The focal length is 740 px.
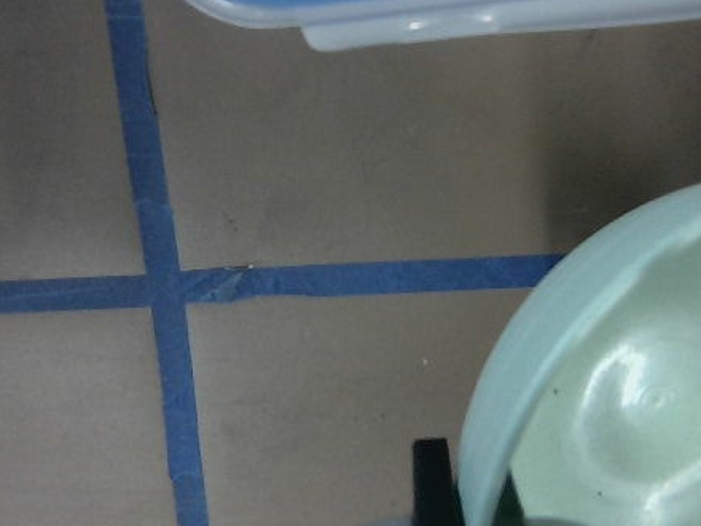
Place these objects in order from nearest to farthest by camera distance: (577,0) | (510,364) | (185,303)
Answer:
1. (577,0)
2. (510,364)
3. (185,303)

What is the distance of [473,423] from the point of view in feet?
0.49

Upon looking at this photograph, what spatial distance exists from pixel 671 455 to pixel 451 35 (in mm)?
112

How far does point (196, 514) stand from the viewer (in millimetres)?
247

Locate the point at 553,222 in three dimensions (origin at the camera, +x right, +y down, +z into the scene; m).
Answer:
(0.059, -0.012, 0.211)

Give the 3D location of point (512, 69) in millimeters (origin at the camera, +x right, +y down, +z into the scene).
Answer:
(44, -53, 198)

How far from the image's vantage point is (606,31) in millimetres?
194

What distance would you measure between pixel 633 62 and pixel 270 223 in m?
0.11

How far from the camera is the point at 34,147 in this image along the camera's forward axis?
0.21m

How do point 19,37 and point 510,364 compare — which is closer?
point 510,364

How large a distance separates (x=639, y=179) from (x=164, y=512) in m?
0.18

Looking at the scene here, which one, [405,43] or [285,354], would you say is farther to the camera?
[285,354]

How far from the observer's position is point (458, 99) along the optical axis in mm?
202

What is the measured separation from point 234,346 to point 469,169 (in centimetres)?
8.8

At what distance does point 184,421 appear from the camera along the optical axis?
237mm

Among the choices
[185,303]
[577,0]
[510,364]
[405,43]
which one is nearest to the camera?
[577,0]

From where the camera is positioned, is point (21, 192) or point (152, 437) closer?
point (21, 192)

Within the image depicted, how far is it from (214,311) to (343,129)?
6.7 centimetres

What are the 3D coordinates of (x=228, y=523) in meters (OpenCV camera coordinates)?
(-0.039, 0.084, 0.248)

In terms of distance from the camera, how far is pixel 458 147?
0.675 ft

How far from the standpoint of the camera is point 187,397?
9.23 inches

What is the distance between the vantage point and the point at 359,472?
23.9cm

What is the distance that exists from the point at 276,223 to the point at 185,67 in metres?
0.05
